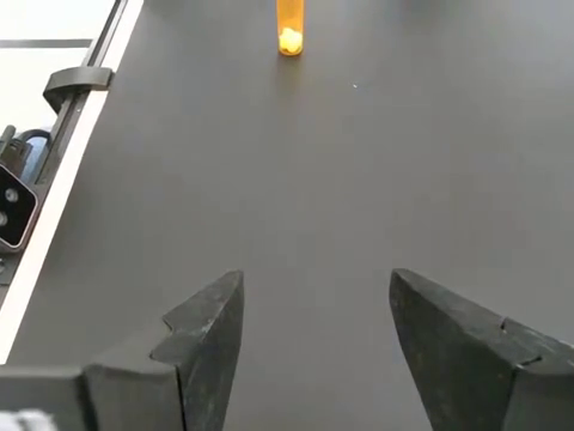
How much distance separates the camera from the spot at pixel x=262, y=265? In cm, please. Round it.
25 cm.
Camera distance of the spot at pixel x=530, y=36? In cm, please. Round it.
37 cm.
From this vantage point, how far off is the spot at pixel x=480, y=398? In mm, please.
67 mm.
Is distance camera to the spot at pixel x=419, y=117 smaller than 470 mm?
Yes.
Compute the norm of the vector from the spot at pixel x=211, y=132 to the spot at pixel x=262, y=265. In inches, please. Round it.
5 in.
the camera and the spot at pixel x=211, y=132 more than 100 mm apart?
Yes.
